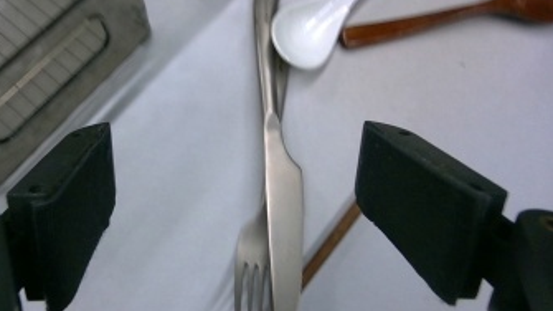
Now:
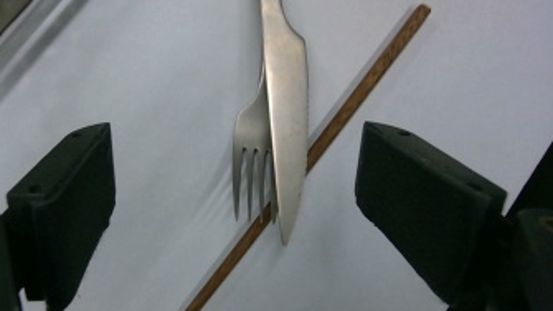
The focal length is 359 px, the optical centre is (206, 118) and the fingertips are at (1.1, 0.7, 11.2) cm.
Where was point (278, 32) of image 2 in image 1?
[278, 161]
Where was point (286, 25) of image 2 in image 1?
[285, 154]
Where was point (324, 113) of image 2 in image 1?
[318, 232]
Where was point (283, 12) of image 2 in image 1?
[282, 142]
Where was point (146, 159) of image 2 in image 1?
[157, 269]
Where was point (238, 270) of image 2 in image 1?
out of view
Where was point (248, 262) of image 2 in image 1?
out of view
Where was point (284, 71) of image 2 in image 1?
[282, 199]
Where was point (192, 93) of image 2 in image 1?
[201, 208]
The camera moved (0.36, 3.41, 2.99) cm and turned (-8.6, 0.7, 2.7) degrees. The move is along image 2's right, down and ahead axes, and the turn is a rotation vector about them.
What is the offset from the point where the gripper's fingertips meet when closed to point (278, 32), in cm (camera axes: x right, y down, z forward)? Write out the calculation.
Match in image 1: (278, 161)
Lens distortion: small
With the camera's turn undone = (278, 161) rotated by (8.6, -0.7, -2.7) degrees = (274, 104)
Parallax in y = 104 - 32 = 72 px
Pixels from centre = 104 - 118 = -14 px
Depth = (focal length · move down - pixels from centre · move ahead) / parallax = (359 · 3.41 - (-14) · 2.99) / 72 = (1224.19 - (-41.86)) / 72 = 1266.05 / 72 = 17.6 cm
Right of the camera = (x - centre x) · depth / focal length = (278 - 206) · 17.6 / 359 = 3.5 cm
Down from the camera = (y - centre y) · depth / focal length = (32 - 118) · 17.6 / 359 = -4.2 cm
Offset = (right, down, depth) - fingertips = (3.5, -4.2, 17.6) - (1.1, 0.7, 11.2) = (2.4, -4.9, 6.4) cm
Would the fingertips close on that exact spot? no
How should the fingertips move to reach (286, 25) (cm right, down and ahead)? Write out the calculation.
Match in image 1: (285, 154)
Lens distortion: small
With the camera's turn undone = (285, 154) rotated by (8.6, -0.7, -2.7) degrees = (281, 96)
Parallax in y = 96 - 25 = 71 px
Pixels from centre = 96 - 118 = -22 px
Depth = (focal length · move down - pixels from centre · move ahead) / parallax = (359 · 3.41 - (-22) · 2.99) / 71 = (1224.19 - (-65.78)) / 71 = 1289.97 / 71 = 18.2 cm
Right of the camera = (x - centre x) · depth / focal length = (286 - 206) · 18.2 / 359 = 4.1 cm
Down from the camera = (y - centre y) · depth / focal length = (25 - 118) · 18.2 / 359 = -4.7 cm
Offset = (right, down, depth) - fingertips = (4.1, -4.7, 18.2) - (1.1, 0.7, 11.2) = (3.0, -5.4, 7.0) cm
Would the fingertips close on that exact spot? no
